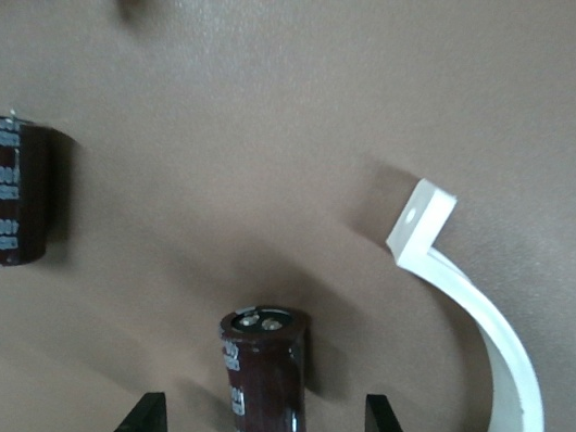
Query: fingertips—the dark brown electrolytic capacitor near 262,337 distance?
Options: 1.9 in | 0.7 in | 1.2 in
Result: 1.9 in
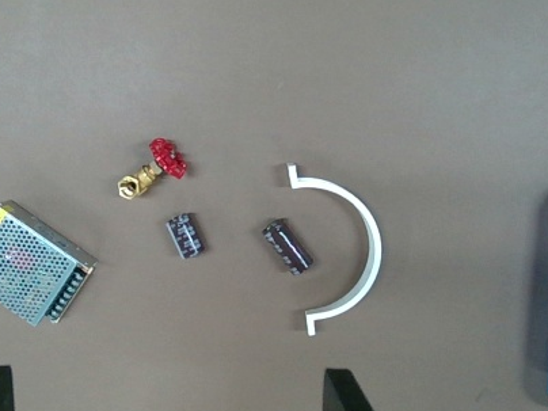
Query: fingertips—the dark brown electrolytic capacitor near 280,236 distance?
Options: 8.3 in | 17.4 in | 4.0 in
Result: 17.4 in
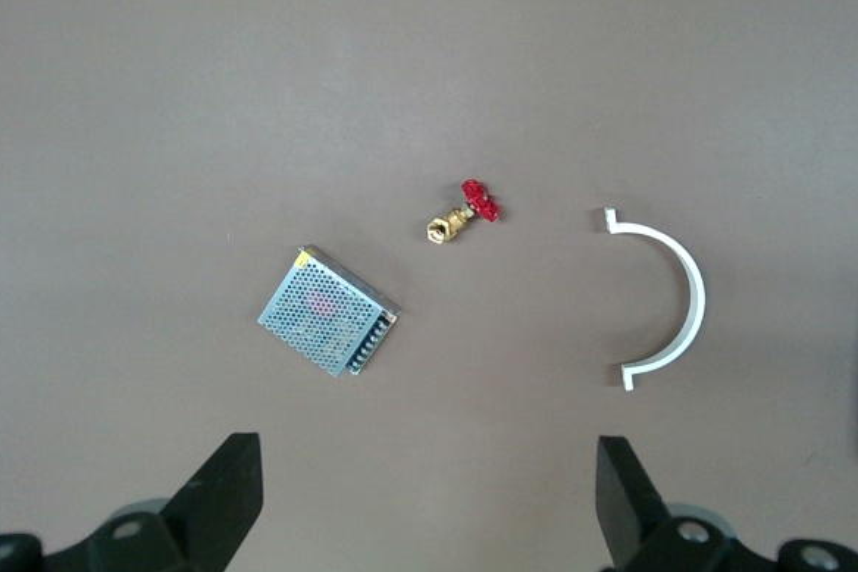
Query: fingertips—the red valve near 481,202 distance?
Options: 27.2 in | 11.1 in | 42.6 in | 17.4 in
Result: 17.4 in
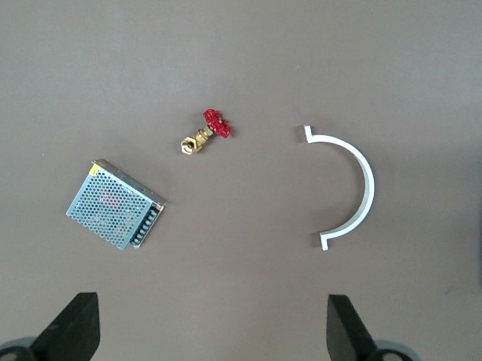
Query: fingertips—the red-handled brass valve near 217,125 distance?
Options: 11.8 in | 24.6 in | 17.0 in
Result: 17.0 in
